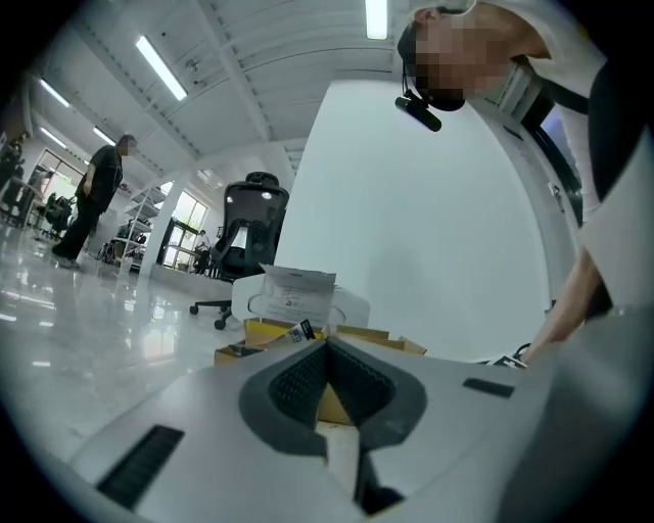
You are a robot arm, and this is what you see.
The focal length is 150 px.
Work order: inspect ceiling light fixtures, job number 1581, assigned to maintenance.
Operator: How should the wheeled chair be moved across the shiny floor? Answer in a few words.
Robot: Roll it slowly on its casters.
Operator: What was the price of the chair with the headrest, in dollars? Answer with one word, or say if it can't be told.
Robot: Unknown
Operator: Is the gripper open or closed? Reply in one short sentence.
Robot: The gripper's jaws look closed, with their tips together.
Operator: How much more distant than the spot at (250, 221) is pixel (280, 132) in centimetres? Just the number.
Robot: 110.4
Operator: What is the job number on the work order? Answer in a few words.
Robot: Job number 1581
